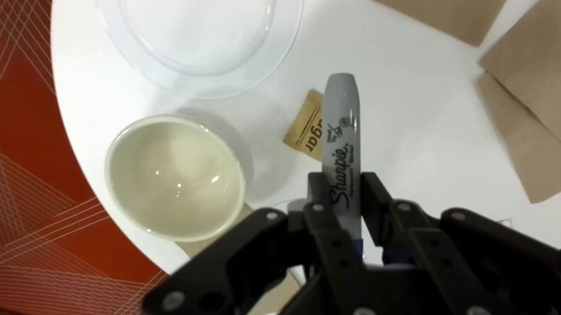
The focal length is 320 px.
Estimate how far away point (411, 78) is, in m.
0.308
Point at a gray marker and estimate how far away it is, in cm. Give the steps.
Location: (342, 103)
Opposite edges: (322, 157), (360, 156)
Size in pixels = √((360 - 322)² + (157 - 156)²) = 38 px
True size ≈ 1.9 cm
Distance = focal length · true size / size in pixels = 320 · 1.9 / 38 = 16.0 cm
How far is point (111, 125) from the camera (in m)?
0.338
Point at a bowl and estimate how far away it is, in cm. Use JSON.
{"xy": [176, 178], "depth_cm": 34.8}
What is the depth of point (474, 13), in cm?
28.2
